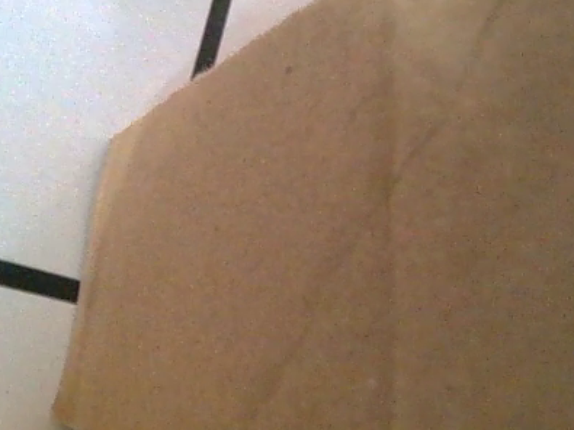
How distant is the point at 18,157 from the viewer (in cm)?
9.5

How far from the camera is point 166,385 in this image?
70 millimetres

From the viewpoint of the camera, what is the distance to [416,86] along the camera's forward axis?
0.05 meters

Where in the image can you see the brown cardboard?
[477,268]

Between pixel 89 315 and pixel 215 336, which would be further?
pixel 89 315

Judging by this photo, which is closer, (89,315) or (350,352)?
(350,352)

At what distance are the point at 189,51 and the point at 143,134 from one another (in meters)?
0.03

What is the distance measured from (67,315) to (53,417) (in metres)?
0.02

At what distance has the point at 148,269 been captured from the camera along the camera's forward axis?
80 mm

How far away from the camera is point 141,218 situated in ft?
0.28

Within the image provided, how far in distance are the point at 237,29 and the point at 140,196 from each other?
0.05 metres

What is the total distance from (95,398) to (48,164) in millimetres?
39

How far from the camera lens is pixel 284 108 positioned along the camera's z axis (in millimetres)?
65

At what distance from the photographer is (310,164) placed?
0.196ft

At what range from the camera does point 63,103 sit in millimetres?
100

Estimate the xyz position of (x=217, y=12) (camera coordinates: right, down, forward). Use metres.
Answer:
(-0.014, -0.041, 0.120)

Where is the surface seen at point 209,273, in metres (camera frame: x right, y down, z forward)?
(-0.009, 0.007, 0.068)

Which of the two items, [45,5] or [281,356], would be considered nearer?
[281,356]
